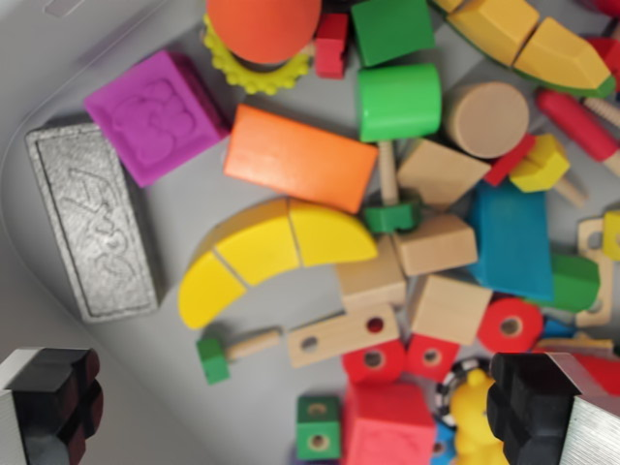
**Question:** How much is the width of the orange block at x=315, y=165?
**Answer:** Roughly 4.5 centimeters

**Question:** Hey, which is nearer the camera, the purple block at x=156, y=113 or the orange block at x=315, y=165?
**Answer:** The purple block

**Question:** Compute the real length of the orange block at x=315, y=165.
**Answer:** Roughly 9.0 centimeters

